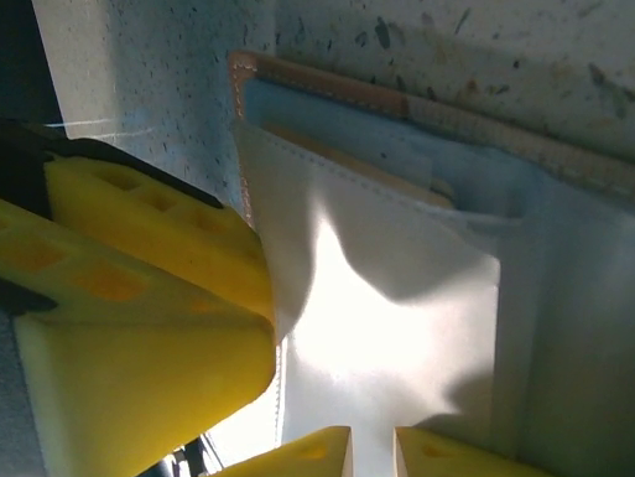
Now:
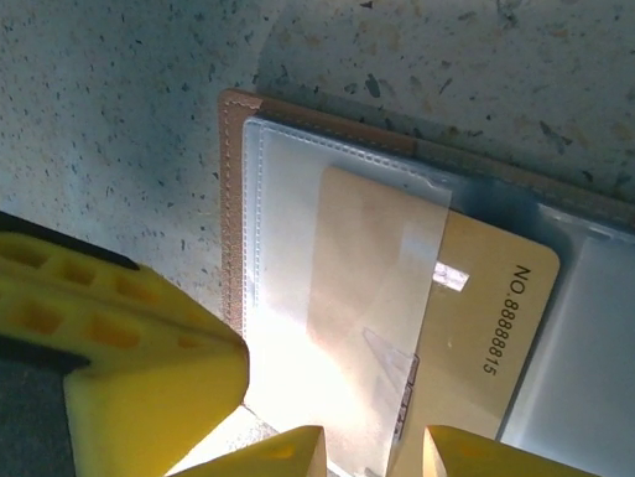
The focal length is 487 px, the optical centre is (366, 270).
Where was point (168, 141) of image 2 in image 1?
[220, 116]
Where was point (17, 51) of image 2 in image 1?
[127, 33]
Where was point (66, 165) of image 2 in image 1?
[159, 142]
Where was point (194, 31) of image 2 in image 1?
out of view
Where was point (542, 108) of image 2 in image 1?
[593, 42]
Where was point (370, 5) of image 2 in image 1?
out of view
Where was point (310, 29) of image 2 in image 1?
out of view
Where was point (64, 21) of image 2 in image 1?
out of view
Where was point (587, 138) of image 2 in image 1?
out of view
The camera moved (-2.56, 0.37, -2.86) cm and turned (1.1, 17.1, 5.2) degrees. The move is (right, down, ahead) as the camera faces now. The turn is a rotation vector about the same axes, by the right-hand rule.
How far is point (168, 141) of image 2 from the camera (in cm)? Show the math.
Same point in image 1: (220, 116)
Lens distortion: small
With the camera's turn undone = (220, 116) rotated by (-1.1, -17.1, -5.2) degrees = (26, 126)
Disparity in x = 26 - 168 = -142 px
Pixels from centre = 26 - 366 = -340 px
Depth = (focal length * move right - pixels from centre * move ahead) / disparity = (487 * (-2.56) - (-340) * (-2.86)) / (-142) = (-1246.72 - 972.4) / (-142) = -2219.12 / (-142) = 15.6 cm
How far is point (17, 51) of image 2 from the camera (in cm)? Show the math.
Same point in image 1: (127, 33)
Lens distortion: small
With the camera's turn undone = (127, 33) rotated by (-1.1, -17.1, -5.2) degrees = (-116, 25)
Disparity in x = -116 - 17 = -133 px
Pixels from centre = -116 - 366 = -482 px
Depth = (focal length * move right - pixels from centre * move ahead) / disparity = (487 * (-2.56) - (-482) * (-2.86)) / (-133) = (-1246.72 - 1378.52) / (-133) = -2625.24 / (-133) = 19.7 cm
